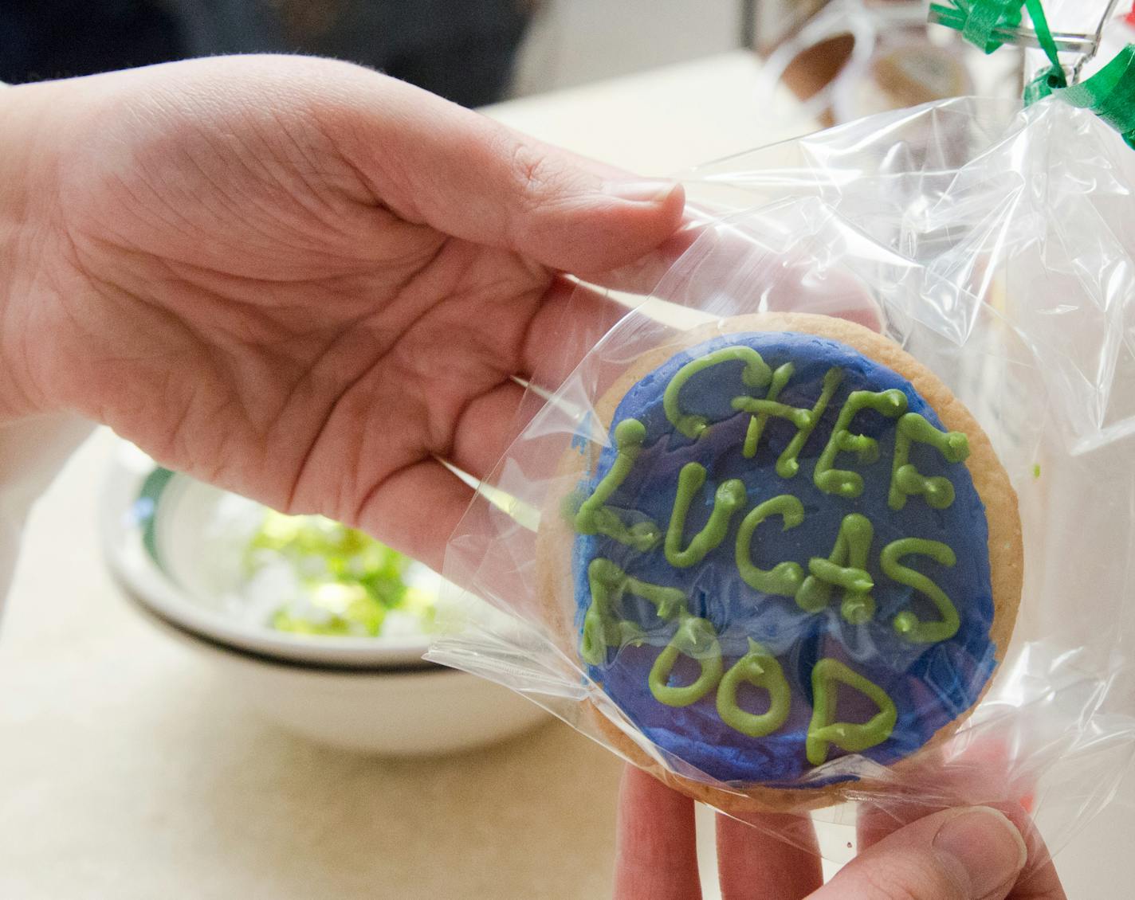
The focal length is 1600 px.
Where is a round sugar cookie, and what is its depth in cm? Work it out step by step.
Location: (783, 561)
Endpoints: (763, 809), (800, 316)
Size in the image = √((800 - 763)² + (809 - 316)²) = 494 px
True size ≈ 9.0 cm
Distance = focal length · true size / size in the image = 1600 · 9.0 / 494 = 29.1 cm
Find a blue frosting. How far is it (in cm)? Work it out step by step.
Location: (771, 616)
Endpoints: (703, 343), (877, 762)
Size in the image = √((877 - 703)² + (762 - 343)²) = 454 px
True size ≈ 8.2 cm
Distance = focal length · true size / size in the image = 1600 · 8.2 / 454 = 28.9 cm
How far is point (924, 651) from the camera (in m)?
0.287
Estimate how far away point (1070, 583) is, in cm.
30.3
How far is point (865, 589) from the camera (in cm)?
28.4
